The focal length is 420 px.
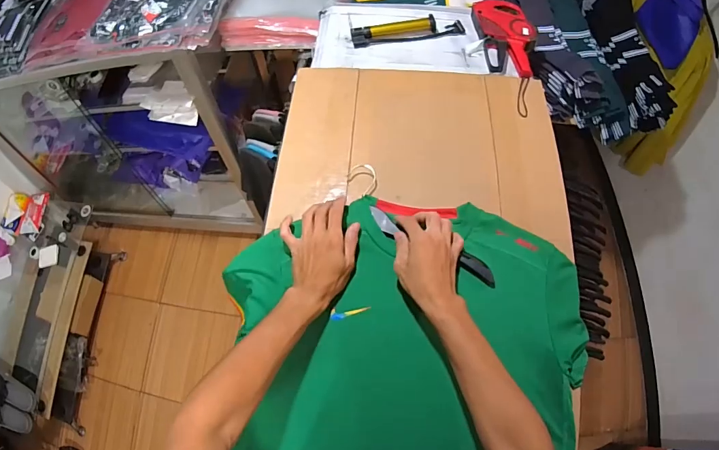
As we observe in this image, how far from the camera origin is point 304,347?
582 mm

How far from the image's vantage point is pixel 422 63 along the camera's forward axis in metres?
0.82

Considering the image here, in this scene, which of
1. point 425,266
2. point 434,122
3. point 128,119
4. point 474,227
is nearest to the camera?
point 425,266

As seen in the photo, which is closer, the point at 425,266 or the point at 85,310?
the point at 425,266

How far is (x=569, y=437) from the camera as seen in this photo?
0.49 m

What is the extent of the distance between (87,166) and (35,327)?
32.15 inches

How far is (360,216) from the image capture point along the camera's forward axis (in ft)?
2.13

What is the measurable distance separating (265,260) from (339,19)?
58.2 centimetres

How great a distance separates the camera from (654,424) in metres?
1.27

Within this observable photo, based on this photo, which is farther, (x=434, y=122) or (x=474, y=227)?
(x=434, y=122)

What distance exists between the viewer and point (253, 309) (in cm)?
61.0

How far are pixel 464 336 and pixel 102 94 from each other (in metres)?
1.26

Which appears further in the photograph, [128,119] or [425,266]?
[128,119]

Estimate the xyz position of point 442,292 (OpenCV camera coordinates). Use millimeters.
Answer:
(110, 89, 540)

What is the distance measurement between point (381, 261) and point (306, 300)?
0.428 ft

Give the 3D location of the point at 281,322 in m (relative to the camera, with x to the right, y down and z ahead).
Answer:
(-0.097, 0.123, 0.511)

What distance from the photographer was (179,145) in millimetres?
1217

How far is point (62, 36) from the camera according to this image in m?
0.74

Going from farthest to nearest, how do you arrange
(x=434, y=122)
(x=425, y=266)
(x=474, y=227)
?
(x=434, y=122)
(x=474, y=227)
(x=425, y=266)

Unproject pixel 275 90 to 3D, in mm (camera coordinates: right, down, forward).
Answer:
(-283, -461, 1357)

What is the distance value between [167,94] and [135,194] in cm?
96.1

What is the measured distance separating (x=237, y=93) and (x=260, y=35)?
0.38 meters

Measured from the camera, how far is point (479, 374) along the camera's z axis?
0.47 m
